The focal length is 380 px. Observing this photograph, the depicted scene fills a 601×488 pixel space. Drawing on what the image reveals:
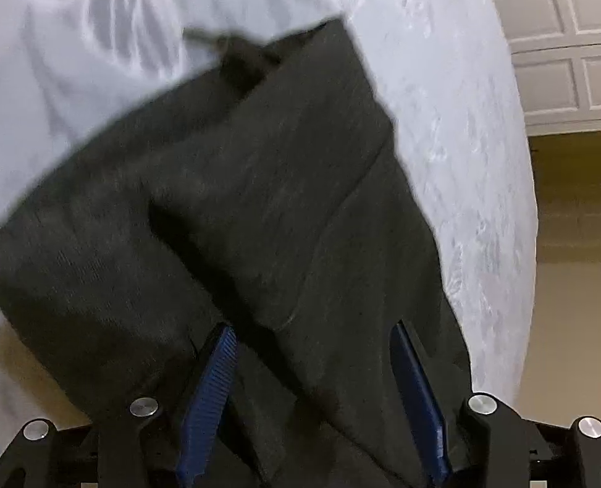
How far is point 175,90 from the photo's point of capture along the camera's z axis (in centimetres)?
12.8

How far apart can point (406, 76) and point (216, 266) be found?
0.271m

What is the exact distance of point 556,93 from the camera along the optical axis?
5.099 ft

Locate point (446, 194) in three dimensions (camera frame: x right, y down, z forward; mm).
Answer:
(151, -51, 374)

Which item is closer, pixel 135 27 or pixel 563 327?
pixel 135 27

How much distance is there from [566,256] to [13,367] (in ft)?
10.805

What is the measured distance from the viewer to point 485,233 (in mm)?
513

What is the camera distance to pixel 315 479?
0.569ft

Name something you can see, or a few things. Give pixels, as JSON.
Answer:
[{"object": "white bed", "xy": [5, 70]}]

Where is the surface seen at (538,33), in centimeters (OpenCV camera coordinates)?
(117.9, -105.2, 142.5)

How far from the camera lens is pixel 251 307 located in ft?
0.466

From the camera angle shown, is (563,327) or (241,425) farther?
(563,327)

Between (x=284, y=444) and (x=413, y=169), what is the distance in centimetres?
23.6

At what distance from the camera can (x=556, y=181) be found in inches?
130.46

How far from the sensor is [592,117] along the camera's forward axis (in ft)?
4.926

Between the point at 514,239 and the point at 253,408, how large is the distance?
31.60 inches

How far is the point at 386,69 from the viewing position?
278mm

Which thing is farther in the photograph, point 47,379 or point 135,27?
point 135,27
